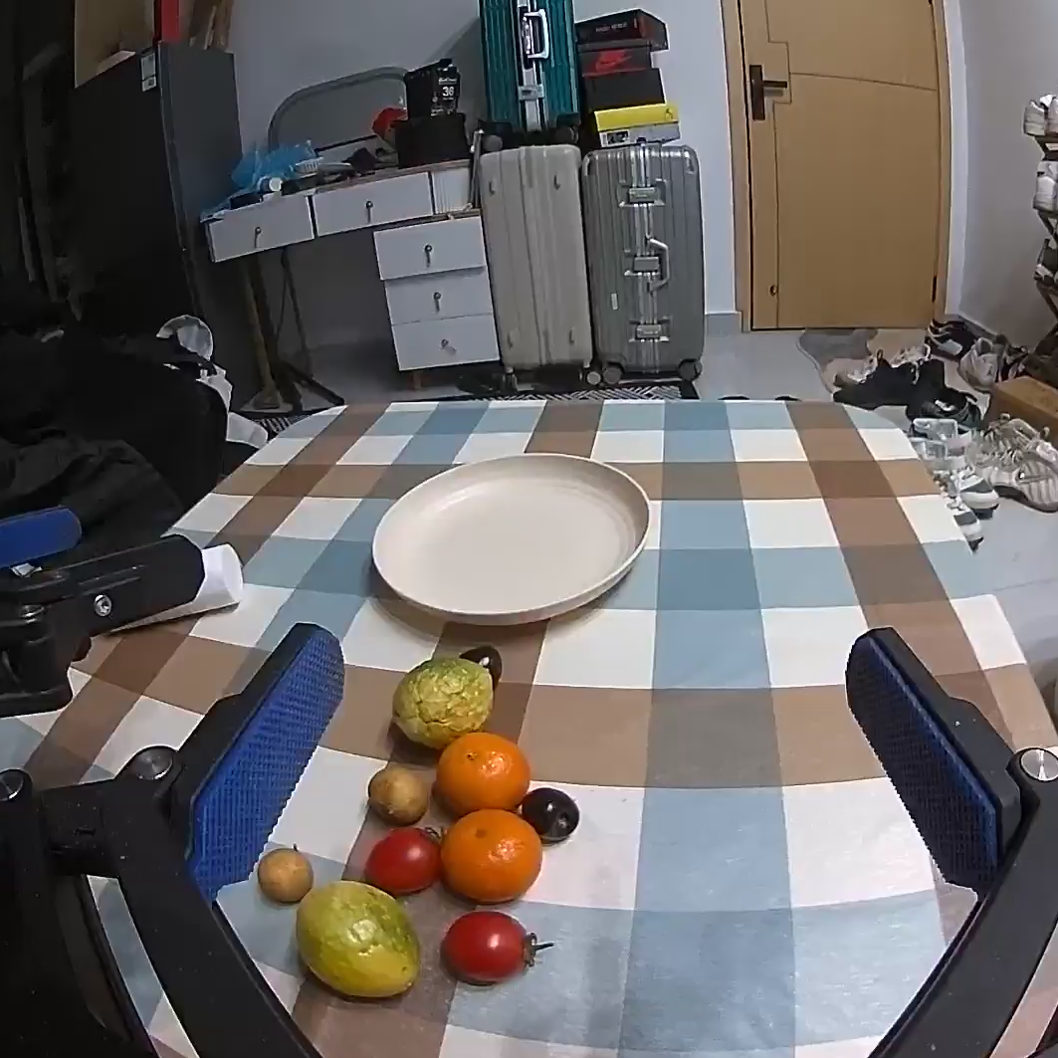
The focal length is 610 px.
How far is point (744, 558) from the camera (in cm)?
43.0
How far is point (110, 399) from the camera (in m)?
0.705
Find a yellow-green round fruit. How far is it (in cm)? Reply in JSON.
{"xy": [358, 947], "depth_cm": 16.1}
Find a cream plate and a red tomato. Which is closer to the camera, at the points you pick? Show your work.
Cream plate: at (519, 538), depth ≈ 46.3 cm
Red tomato: at (403, 862), depth ≈ 21.3 cm
Comparison: 21.3 < 46.3
Closer: red tomato
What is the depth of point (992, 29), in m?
1.547
